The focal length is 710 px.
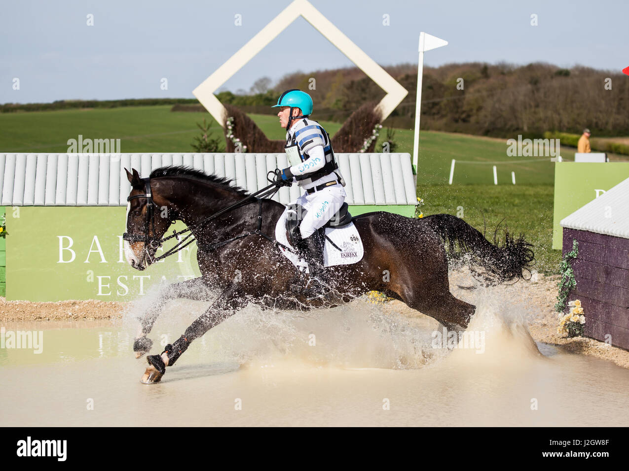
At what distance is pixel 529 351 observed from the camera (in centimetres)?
660

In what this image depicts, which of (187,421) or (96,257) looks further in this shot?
(96,257)

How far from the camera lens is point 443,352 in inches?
255

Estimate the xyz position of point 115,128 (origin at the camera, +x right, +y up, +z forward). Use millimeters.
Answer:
(-10789, 5823, 38724)

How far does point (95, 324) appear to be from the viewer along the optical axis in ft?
26.2

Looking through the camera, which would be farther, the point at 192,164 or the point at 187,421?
the point at 192,164

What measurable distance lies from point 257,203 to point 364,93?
3645 centimetres

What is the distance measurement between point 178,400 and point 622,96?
121 feet

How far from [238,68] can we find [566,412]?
311 inches

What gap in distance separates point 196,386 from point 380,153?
5022mm

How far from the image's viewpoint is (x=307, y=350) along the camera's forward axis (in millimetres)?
6469

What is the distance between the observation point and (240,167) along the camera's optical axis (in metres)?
9.40

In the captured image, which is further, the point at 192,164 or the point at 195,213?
the point at 192,164

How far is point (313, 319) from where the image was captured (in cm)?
679

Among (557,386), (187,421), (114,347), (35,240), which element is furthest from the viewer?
(35,240)

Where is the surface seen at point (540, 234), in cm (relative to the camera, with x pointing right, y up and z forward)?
(469, 3, 1479)

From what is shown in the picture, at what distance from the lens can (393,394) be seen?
17.8 feet

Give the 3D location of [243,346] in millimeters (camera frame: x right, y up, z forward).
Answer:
(-640, -998, 6436)

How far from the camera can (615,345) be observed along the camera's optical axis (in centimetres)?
675

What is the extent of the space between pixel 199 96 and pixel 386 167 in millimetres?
3688

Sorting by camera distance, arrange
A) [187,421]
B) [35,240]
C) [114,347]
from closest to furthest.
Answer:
1. [187,421]
2. [114,347]
3. [35,240]

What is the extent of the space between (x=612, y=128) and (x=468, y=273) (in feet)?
109

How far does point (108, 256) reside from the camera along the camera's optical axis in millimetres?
8892
